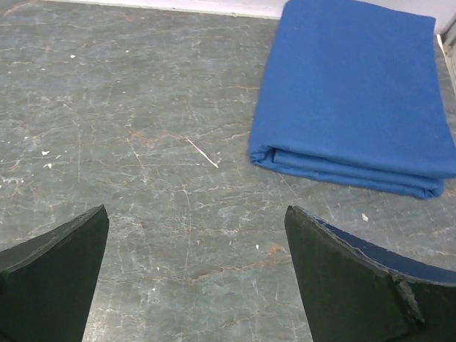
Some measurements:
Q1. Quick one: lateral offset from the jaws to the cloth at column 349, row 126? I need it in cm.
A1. Right by 18.9 cm

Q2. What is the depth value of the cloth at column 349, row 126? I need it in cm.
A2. 39.1 cm

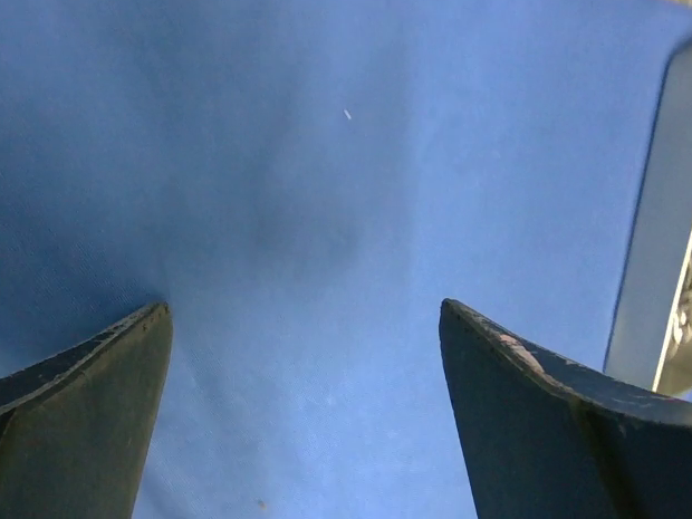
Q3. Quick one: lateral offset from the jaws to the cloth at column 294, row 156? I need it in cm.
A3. Left by 0.3 cm

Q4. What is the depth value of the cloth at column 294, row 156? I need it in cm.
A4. 16.1 cm

